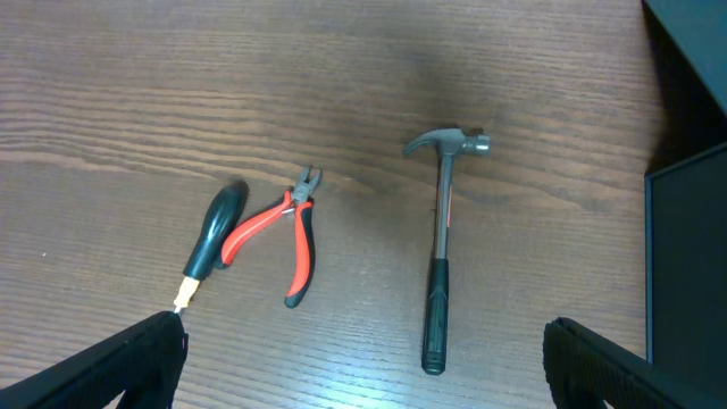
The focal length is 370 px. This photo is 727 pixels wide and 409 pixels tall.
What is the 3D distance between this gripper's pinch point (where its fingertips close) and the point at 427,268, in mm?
195

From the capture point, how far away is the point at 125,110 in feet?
1.096

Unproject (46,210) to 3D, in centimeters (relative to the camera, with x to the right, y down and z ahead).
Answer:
(-28.2, 0.5, 32.1)

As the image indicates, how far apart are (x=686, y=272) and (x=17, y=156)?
0.538 m

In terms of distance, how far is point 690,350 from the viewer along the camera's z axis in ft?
0.719

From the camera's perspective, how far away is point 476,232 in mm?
286

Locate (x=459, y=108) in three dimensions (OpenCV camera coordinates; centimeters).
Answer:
(7.8, -8.0, 30.7)

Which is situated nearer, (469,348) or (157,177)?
(469,348)

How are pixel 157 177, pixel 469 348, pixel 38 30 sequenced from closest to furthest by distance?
pixel 469 348 < pixel 157 177 < pixel 38 30

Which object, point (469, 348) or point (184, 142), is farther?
point (184, 142)

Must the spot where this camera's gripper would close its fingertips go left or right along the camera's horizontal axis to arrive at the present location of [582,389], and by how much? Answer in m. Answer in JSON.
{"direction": "right", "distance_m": 0.049}

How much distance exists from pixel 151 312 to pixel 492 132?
312mm

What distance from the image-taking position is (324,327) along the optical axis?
0.281 meters

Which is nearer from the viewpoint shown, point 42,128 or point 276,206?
point 276,206

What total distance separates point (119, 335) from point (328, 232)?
221 millimetres

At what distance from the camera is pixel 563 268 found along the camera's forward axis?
275mm

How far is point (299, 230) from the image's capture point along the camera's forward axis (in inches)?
11.30

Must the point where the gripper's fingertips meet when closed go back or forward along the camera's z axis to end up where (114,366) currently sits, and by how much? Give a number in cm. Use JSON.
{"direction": "back", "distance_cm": 2.6}

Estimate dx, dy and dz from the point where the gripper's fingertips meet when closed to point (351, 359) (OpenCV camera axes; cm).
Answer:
(-1.0, 8.2, 18.0)

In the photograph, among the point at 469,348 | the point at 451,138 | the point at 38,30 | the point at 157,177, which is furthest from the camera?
the point at 38,30

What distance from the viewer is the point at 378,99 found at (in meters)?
0.315

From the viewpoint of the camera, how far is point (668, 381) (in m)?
0.063

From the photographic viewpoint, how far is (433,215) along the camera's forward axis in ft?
0.956

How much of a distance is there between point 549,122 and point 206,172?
0.947ft

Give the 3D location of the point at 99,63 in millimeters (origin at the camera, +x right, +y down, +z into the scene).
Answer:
(-254, -135, 347)

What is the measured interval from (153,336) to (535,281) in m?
0.262

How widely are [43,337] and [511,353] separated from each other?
1.215 feet
